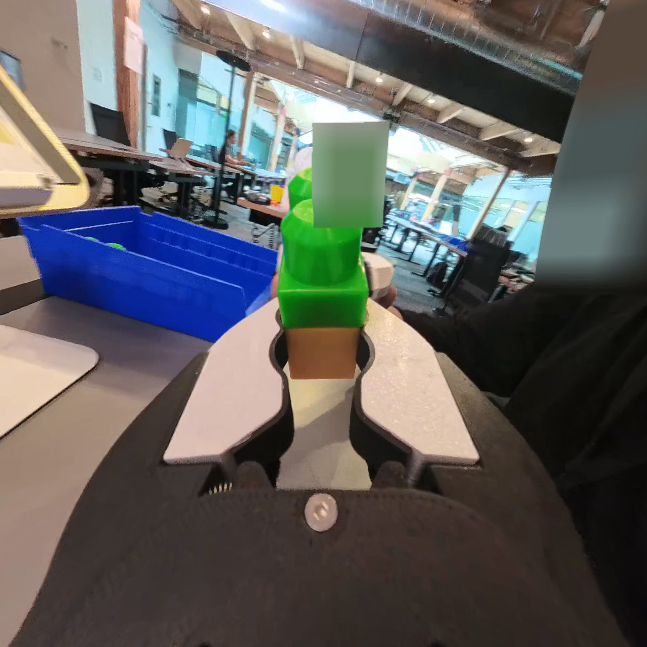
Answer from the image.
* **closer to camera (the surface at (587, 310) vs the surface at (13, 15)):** the surface at (587, 310)
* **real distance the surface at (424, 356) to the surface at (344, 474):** 23.0 cm
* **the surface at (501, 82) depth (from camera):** 324.9 cm
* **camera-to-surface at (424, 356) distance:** 9.0 cm
